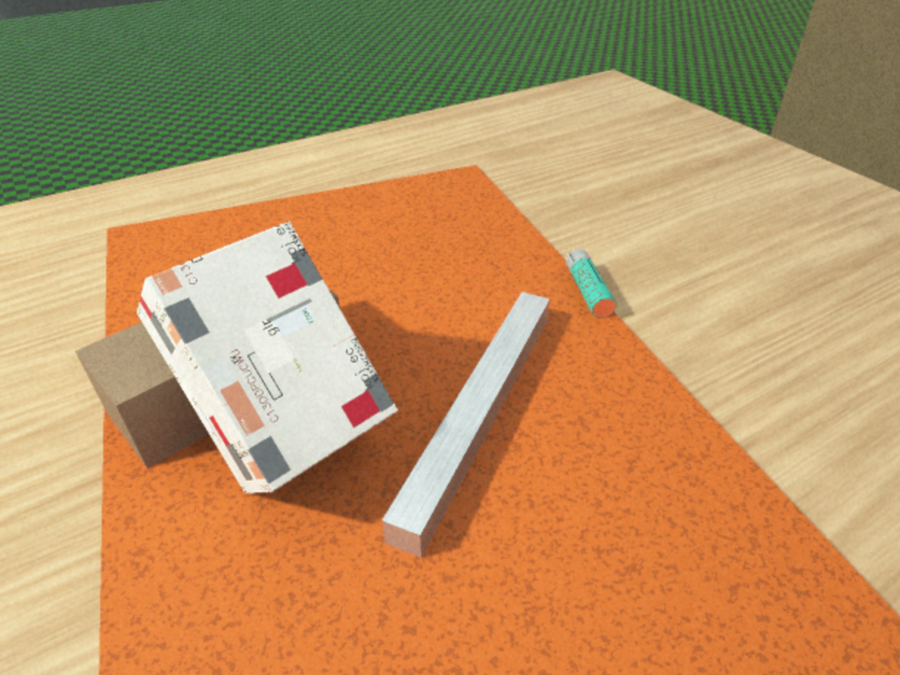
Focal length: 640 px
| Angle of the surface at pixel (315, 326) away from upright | 46 deg |
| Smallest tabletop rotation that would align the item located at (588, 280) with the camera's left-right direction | 81 deg |
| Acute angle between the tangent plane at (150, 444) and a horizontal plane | 90 deg |
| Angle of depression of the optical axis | 40 deg |
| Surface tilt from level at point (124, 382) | 0 deg |
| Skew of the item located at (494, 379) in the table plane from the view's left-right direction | 66 deg |
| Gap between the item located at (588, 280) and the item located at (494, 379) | 0.024 m |
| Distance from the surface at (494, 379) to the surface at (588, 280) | 0.100 m |
